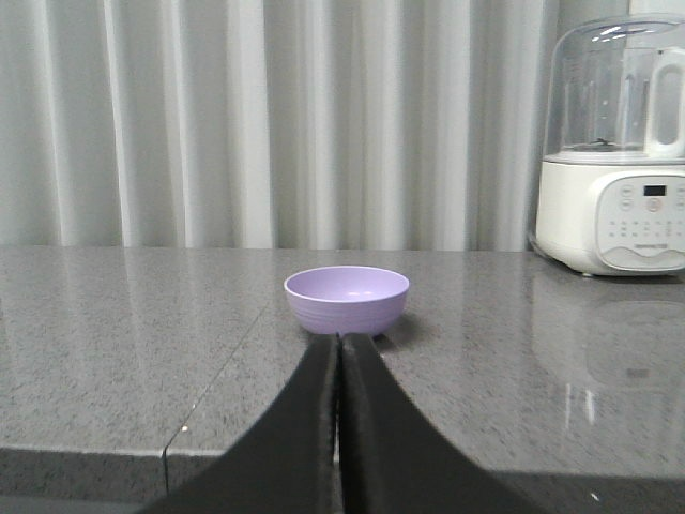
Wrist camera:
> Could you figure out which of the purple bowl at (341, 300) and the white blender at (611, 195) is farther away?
the white blender
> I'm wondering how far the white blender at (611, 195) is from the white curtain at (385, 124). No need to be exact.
39 centimeters
